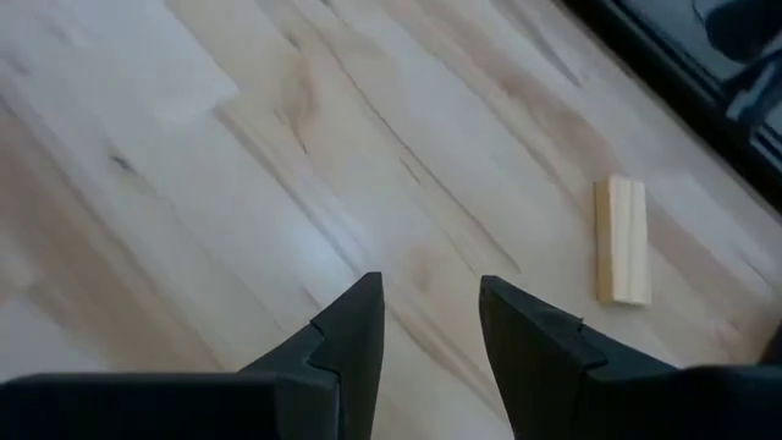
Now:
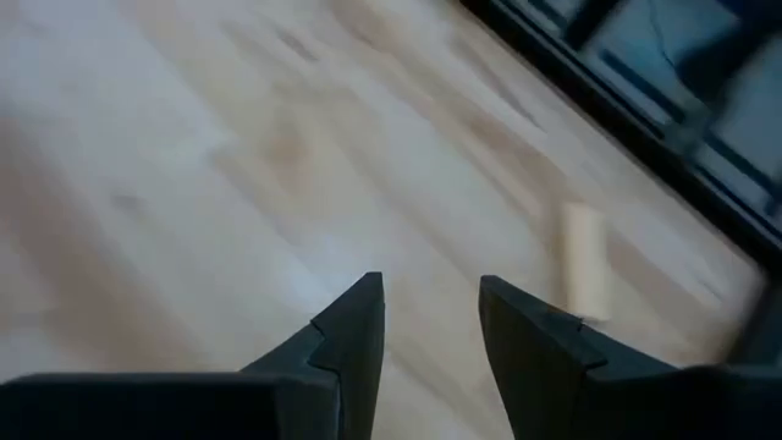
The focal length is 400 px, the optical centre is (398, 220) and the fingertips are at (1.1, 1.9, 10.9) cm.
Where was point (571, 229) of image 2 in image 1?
[611, 204]
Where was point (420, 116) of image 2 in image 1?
[448, 70]
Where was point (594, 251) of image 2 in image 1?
[636, 229]
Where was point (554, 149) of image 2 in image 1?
[596, 113]
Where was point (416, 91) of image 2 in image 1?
[442, 39]
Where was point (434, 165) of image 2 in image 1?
[462, 127]
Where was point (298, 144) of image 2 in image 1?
[308, 98]
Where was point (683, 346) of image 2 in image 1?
[726, 334]
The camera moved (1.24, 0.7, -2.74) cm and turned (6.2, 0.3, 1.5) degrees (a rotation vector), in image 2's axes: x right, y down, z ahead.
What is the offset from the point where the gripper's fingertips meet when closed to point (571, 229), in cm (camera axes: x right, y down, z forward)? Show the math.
In image 1: (611, 204)
Lens distortion: small
Corrected for the turn = (611, 204) rotated by (-6.2, -0.3, -1.5) degrees = (609, 242)
Parallax in x = 609 - 571 = 38 px
Pixels from centre = 609 - 398 = 211 px
Depth = (focal length * move right - pixels from centre * move ahead) / parallax = (400 * 1.24 - 211 * (-2.74)) / 38 = (496 - (-578.14)) / 38 = 1074.14 / 38 = 28.3 cm
Right of the camera = (x - centre x) * depth / focal length = (571 - 398) * 28.3 / 400 = 12.2 cm
Down from the camera = (y - centre y) * depth / focal length = (229 - 220) * 28.3 / 400 = 0.6 cm
From the fingertips = (right, down, depth) - fingertips = (12.2, 0.6, 28.3) - (1.1, 1.9, 10.9) = (11.1, -1.3, 17.4) cm
Would the fingertips close on that exact spot? no
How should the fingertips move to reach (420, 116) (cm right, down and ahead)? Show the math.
In image 1: (448, 70)
Lens distortion: small
Corrected for the turn = (448, 70) rotated by (-6.2, -0.3, -1.5) degrees = (441, 117)
Parallax in x = 441 - 420 = 21 px
Pixels from centre = 441 - 398 = 43 px
Depth = (focal length * move right - pixels from centre * move ahead) / parallax = (400 * 1.24 - 43 * (-2.74)) / 21 = (496 - (-117.82)) / 21 = 613.82 / 21 = 29.2 cm
Right of the camera = (x - centre x) * depth / focal length = (420 - 398) * 29.2 / 400 = 1.6 cm
Down from the camera = (y - centre y) * depth / focal length = (116 - 220) * 29.2 / 400 = -7.6 cm
From the fingertips = (right, down, depth) - fingertips = (1.6, -7.6, 29.2) - (1.1, 1.9, 10.9) = (0.5, -9.5, 18.3) cm
Would the fingertips close on that exact spot? no
